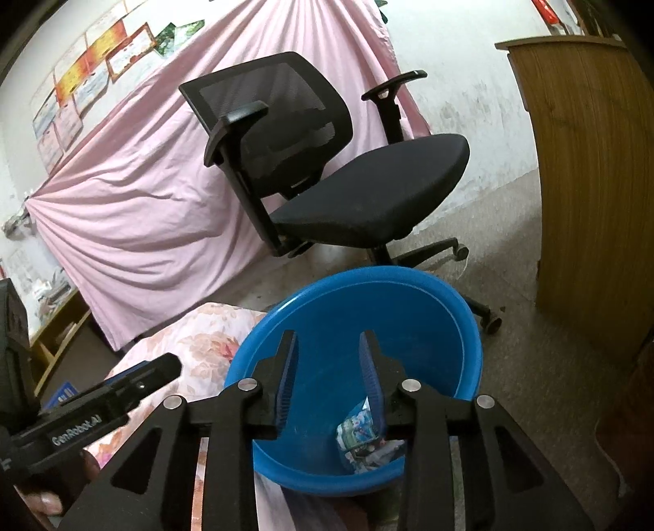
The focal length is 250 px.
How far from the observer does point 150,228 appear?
2.901 ft

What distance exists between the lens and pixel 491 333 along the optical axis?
1.972 feet

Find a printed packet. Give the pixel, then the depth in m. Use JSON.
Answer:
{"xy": [360, 429], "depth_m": 0.371}

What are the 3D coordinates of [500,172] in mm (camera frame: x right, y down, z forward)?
(1023, -583, 1105)

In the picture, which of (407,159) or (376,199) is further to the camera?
(407,159)

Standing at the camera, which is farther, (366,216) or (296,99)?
(296,99)

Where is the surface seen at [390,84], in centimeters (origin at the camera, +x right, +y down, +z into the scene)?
(18.9, -53.4, 54.7)

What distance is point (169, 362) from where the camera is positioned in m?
0.137

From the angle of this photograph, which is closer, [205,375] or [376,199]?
[205,375]

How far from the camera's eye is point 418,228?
1.160 metres

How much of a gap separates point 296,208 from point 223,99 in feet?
1.322

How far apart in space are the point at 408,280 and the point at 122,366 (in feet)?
1.628

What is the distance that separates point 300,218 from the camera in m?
0.447

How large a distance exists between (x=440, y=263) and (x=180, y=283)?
1125 millimetres

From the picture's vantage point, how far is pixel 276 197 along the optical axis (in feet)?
3.118

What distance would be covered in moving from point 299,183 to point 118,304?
1088 millimetres

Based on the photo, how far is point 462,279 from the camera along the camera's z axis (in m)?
0.812

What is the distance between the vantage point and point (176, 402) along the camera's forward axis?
0.216 ft
